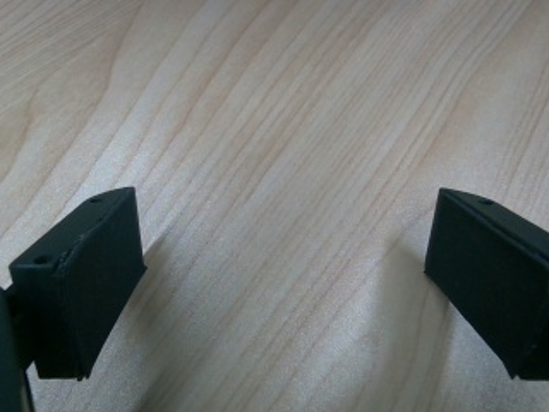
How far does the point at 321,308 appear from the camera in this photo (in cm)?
9.8

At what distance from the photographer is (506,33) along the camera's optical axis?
0.147 metres

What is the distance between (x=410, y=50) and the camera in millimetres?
141

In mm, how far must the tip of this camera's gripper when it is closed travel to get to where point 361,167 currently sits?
30

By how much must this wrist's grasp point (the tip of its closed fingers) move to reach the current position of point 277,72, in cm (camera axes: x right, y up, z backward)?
(-0.3, 5.5, -1.9)

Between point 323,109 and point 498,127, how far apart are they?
0.058m

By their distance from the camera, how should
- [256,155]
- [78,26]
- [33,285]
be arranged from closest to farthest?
[33,285]
[256,155]
[78,26]

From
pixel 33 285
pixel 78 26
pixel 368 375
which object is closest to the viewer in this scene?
pixel 33 285

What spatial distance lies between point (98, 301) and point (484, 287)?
74 mm

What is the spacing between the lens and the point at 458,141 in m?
0.124

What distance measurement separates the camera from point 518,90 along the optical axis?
13.5 centimetres

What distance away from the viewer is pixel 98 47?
135 mm

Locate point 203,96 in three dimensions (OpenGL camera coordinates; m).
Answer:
(-0.024, 0.037, -0.126)

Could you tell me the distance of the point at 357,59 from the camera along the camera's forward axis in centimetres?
13.8

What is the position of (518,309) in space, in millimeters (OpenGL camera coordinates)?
(40, -17, -63)

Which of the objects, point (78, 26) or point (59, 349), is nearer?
point (59, 349)

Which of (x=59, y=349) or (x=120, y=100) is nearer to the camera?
(x=59, y=349)

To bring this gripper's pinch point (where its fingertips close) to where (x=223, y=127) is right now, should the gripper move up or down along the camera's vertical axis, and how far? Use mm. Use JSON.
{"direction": "up", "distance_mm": 33}

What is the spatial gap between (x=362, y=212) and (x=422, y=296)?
2.8 centimetres

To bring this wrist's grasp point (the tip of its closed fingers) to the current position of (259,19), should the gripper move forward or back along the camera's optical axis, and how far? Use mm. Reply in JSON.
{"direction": "forward", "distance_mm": 31}

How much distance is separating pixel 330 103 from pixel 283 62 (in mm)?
24

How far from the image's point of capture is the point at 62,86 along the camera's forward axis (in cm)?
12.6

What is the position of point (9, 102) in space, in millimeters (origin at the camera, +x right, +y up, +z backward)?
(-91, 36, -122)

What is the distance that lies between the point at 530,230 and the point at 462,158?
59 millimetres

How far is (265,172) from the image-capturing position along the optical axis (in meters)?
0.115

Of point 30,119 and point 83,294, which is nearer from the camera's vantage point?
point 83,294

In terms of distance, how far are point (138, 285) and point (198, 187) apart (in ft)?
0.108
